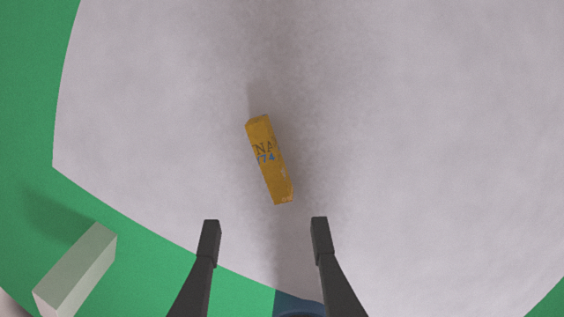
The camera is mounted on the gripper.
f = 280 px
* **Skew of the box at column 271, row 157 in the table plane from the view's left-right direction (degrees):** 72
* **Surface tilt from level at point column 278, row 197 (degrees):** 0
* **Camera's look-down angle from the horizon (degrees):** 67
